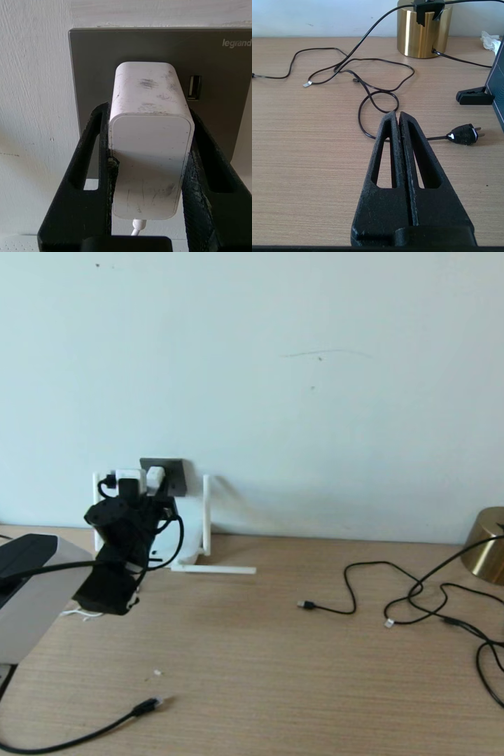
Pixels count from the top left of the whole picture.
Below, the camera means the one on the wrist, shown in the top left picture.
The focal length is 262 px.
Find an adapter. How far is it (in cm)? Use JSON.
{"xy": [149, 136], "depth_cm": 8.7}
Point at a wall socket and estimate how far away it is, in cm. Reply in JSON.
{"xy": [224, 68], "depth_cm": 11.4}
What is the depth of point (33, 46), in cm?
12.5
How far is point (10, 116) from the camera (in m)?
0.144
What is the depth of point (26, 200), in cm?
17.5
